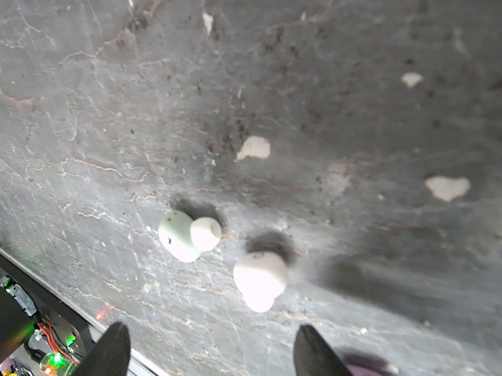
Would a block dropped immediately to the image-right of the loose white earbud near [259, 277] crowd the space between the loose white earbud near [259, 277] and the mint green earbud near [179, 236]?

No.

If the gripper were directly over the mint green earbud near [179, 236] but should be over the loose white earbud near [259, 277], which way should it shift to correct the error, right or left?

Right.

